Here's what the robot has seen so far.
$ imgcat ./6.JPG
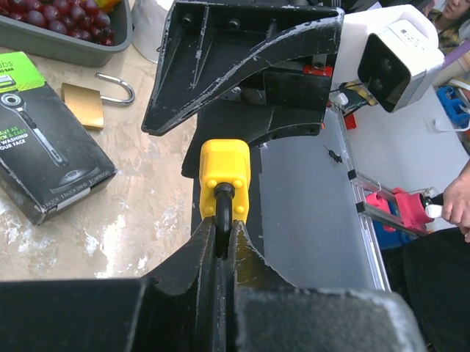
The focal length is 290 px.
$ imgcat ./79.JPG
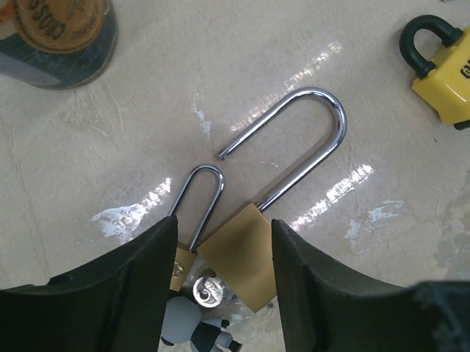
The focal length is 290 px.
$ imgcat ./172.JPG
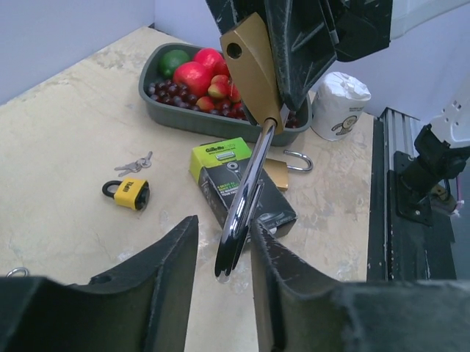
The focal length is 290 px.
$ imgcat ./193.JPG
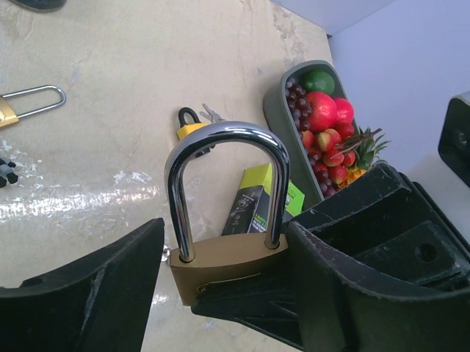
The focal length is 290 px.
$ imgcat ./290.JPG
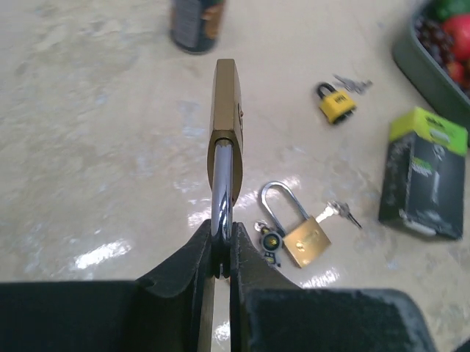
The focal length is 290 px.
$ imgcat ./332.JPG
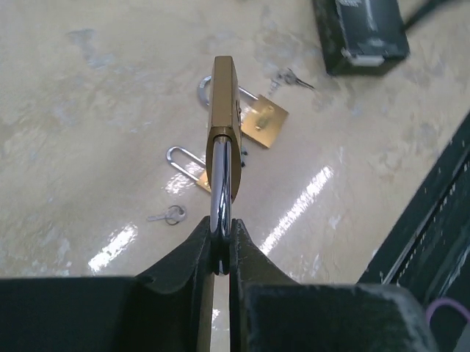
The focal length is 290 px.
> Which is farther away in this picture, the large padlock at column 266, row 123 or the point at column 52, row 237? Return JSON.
{"answer": "large padlock at column 266, row 123"}
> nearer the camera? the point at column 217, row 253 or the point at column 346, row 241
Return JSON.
{"answer": "point at column 217, row 253"}
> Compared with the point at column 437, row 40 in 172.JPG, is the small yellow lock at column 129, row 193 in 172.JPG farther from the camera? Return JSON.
{"answer": false}
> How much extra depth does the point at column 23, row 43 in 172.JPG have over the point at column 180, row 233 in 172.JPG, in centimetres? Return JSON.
{"answer_cm": 39.6}
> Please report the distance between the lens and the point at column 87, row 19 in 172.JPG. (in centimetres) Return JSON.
{"answer_cm": 62.8}
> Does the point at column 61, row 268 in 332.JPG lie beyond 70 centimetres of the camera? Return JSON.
{"answer": false}
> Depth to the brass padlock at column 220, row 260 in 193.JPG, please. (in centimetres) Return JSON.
{"answer_cm": 13.5}
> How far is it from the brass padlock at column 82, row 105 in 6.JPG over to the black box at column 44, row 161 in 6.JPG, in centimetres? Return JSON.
{"answer_cm": 12.9}
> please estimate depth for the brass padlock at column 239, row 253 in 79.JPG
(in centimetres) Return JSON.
{"answer_cm": 17.2}
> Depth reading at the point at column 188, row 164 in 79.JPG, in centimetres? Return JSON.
{"answer_cm": 18.1}
